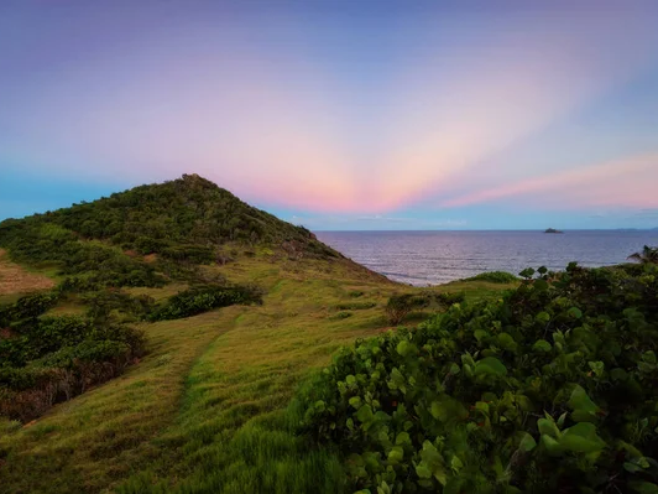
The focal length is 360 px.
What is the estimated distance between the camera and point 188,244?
53.0 meters

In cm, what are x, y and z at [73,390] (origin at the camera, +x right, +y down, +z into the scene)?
(-916, 515, 1308)

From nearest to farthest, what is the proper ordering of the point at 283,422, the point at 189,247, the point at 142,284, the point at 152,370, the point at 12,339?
1. the point at 283,422
2. the point at 152,370
3. the point at 12,339
4. the point at 142,284
5. the point at 189,247

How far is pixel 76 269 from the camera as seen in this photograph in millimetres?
40662

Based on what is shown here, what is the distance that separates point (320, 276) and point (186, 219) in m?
34.0

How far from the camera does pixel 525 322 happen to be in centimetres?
409

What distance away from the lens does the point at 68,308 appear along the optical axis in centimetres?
2789

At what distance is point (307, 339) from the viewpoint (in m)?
14.5

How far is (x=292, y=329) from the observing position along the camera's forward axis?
1741cm

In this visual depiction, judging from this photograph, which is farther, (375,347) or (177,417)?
(177,417)

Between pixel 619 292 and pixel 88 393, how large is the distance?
14.8 metres

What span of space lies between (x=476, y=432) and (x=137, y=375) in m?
13.7

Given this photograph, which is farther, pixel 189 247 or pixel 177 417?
pixel 189 247

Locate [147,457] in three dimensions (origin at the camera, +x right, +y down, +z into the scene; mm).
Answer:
(-2918, 3389, 5864)

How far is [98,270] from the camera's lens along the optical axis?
39221mm

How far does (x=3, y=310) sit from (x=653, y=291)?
33.4m

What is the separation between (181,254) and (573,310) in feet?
161

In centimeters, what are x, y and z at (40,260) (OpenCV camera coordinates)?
(-3519, 168, 4451)

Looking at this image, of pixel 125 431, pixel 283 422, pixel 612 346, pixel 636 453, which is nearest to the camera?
pixel 636 453

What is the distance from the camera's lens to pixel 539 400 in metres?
2.22

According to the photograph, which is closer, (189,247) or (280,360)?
(280,360)

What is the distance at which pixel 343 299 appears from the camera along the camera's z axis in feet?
92.9

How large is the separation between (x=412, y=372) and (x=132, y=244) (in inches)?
2149
